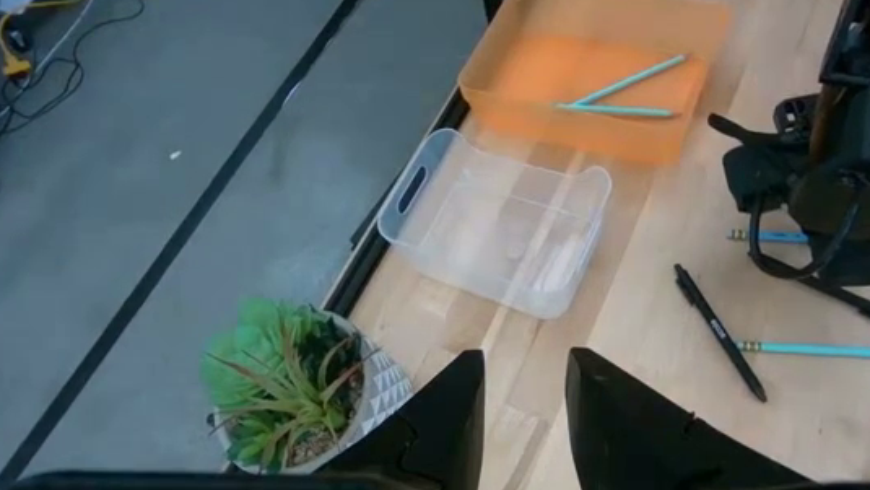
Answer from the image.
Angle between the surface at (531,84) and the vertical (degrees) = 89
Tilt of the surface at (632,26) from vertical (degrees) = 10
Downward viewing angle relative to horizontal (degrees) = 56
